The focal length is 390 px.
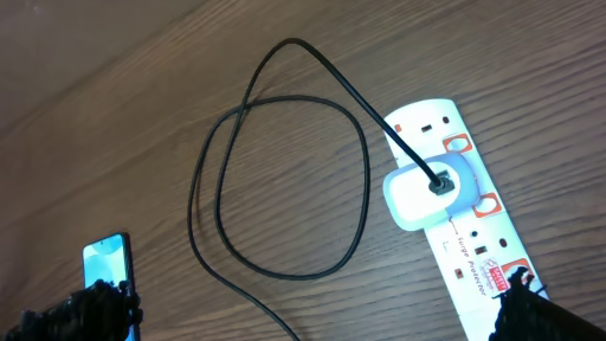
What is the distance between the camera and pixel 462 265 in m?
0.298

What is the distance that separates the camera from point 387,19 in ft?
1.271

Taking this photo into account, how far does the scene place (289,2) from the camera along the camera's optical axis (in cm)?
44.3

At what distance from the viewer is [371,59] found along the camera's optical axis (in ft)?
1.271

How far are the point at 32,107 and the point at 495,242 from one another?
67.9cm

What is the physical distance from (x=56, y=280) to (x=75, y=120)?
0.226 metres

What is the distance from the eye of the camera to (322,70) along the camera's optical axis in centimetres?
41.0

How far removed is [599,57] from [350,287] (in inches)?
11.33

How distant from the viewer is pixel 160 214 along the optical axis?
0.470 meters

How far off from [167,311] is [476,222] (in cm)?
34.4

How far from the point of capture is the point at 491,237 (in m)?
0.292

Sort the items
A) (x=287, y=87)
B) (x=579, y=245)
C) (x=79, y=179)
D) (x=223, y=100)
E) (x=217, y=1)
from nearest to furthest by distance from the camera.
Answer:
(x=579, y=245)
(x=287, y=87)
(x=223, y=100)
(x=217, y=1)
(x=79, y=179)

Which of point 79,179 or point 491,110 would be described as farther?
point 79,179

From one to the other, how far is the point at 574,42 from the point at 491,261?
198mm

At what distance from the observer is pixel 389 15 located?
0.387 meters

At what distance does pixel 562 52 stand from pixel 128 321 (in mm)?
368

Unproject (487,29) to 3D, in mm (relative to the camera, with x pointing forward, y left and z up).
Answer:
(344, -169, 130)

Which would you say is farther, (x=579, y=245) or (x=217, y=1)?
(x=217, y=1)

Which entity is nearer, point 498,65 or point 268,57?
point 498,65

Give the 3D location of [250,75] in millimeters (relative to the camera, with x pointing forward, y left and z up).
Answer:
(449, 61, 111)

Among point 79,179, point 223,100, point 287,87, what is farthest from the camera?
point 79,179

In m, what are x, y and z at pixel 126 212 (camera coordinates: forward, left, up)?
(0.494, 0.224, -0.053)

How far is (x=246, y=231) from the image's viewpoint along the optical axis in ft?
1.361
